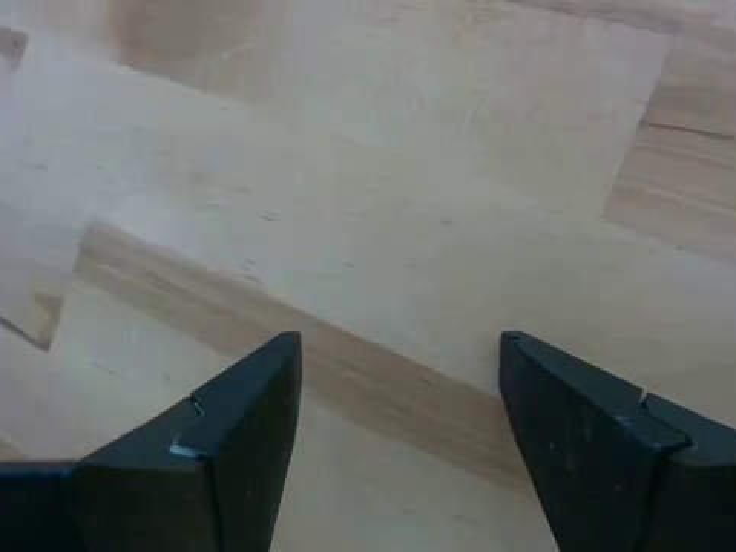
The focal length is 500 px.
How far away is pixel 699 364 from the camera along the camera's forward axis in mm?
100

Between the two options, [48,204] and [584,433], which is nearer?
[584,433]

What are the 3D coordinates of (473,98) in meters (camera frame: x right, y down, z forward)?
(0.024, -0.040, 0.113)

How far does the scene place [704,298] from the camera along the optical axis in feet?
0.328

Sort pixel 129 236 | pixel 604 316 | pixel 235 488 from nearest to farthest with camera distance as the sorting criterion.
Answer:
pixel 235 488
pixel 604 316
pixel 129 236

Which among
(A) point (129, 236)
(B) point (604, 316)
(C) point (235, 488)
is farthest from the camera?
(A) point (129, 236)

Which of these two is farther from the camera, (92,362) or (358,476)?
(92,362)

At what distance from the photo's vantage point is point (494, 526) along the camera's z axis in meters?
0.112

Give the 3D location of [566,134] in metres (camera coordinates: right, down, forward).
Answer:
(0.043, -0.031, 0.107)

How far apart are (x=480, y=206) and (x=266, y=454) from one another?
0.227ft

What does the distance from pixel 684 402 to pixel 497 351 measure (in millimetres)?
38

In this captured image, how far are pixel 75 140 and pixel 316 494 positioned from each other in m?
0.121

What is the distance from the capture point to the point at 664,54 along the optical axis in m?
0.102

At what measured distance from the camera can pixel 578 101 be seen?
0.107 m

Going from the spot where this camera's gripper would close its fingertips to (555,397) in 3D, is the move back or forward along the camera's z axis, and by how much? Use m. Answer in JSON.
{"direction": "back", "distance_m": 0.028}

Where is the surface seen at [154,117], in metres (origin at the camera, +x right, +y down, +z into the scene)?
(-0.059, -0.044, 0.138)

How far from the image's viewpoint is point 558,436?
0.081 metres

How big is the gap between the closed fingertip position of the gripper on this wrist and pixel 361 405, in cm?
2.1

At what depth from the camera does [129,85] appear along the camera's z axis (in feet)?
0.459

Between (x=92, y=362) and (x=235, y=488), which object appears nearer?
(x=235, y=488)

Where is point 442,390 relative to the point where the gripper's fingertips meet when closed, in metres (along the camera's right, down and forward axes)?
(0.007, 0.008, 0.006)

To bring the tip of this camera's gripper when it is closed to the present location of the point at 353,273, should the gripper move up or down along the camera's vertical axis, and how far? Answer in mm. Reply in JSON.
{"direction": "up", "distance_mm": 19}

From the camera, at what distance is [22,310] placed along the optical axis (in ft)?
0.496

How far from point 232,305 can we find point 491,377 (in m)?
0.068

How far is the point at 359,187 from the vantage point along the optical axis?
0.121 metres

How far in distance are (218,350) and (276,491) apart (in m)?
0.054

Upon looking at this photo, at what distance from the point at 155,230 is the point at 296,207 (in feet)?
0.141
